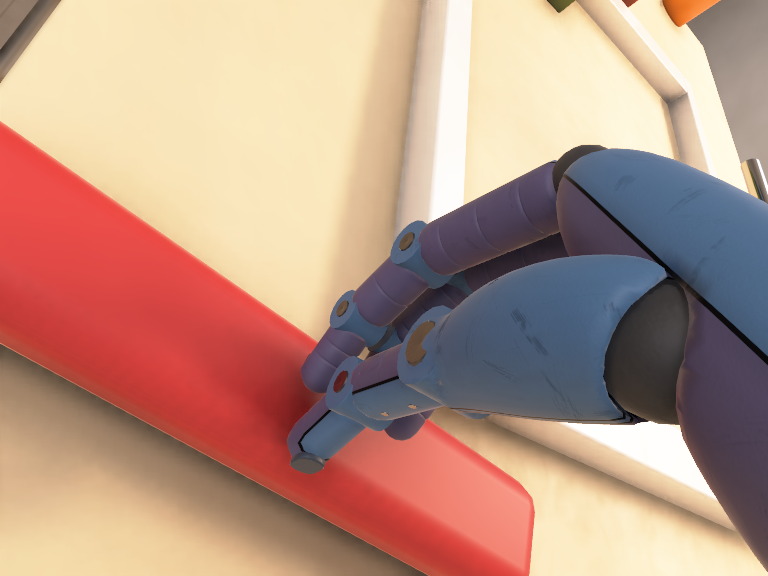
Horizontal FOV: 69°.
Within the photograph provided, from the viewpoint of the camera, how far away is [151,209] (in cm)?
22.5

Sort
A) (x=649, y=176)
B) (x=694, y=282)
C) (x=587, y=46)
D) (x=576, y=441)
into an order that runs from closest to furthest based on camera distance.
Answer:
(x=694, y=282), (x=649, y=176), (x=576, y=441), (x=587, y=46)

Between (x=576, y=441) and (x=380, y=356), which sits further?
(x=576, y=441)

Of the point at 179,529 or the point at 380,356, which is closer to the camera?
the point at 380,356

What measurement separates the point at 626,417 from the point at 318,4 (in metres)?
0.335

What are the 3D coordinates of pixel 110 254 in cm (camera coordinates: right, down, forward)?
(-8.3, -1.0, 17.2)

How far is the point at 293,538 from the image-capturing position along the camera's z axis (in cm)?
21.5

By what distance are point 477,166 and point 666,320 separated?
338 mm

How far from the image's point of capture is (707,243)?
0.082m

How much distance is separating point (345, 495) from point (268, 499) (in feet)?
0.111

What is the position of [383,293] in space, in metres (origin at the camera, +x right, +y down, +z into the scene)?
(0.000, 0.002, 0.174)

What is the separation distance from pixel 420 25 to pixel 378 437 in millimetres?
331

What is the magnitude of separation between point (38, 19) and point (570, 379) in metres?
0.451

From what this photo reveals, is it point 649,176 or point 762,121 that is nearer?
point 649,176

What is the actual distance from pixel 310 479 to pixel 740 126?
2.445m

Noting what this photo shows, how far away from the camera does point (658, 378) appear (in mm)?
80

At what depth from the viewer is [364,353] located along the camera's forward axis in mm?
271

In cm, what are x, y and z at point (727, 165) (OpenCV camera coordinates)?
(57.4, -20.5, 94.2)

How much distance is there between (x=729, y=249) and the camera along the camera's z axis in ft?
0.260

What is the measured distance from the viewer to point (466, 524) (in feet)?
0.745

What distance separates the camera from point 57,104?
21.5 cm

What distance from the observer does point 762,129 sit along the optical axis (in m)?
2.035

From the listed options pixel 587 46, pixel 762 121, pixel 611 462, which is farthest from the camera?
pixel 762 121
